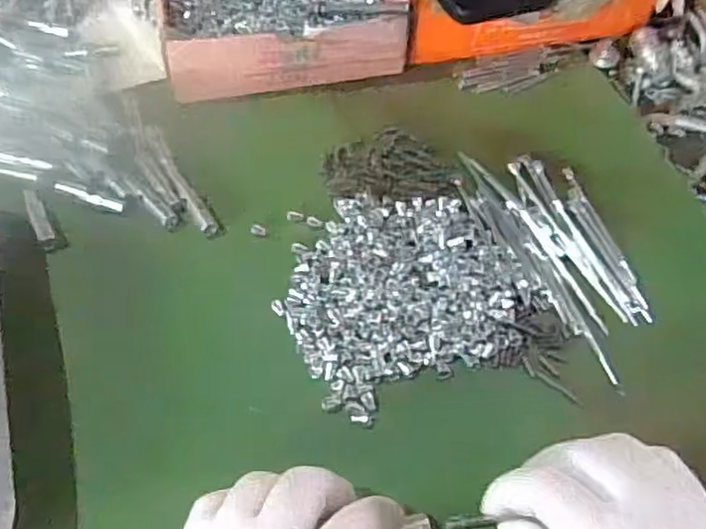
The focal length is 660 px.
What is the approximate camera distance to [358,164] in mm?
447

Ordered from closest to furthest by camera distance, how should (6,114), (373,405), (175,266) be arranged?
(373,405) < (175,266) < (6,114)

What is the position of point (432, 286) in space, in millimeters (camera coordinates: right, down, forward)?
(46, 13, 397)

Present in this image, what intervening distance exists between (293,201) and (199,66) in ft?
0.40

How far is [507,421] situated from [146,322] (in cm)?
21.3

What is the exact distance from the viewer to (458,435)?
1.179ft

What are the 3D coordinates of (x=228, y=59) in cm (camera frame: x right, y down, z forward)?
(-8.7, -14.3, 45.4)

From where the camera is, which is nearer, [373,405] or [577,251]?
[373,405]

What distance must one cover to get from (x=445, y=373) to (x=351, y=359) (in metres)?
0.05

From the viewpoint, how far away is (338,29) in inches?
17.89

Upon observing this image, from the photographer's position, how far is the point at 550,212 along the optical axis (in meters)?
0.43

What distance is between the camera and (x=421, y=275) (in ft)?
1.31

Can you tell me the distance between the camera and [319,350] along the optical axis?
37.2cm

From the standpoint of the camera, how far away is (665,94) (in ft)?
1.64

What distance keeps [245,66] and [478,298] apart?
227 mm

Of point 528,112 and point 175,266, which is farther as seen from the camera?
point 528,112

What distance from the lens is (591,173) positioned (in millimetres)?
459

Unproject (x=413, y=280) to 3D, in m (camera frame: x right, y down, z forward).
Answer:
(0.035, 0.010, 0.399)

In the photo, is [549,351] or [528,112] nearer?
[549,351]

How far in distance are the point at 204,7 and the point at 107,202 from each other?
0.18 m

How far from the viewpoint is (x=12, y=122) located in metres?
0.45

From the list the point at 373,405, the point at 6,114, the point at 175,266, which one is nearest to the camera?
the point at 373,405

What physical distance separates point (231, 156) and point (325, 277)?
11.8 cm
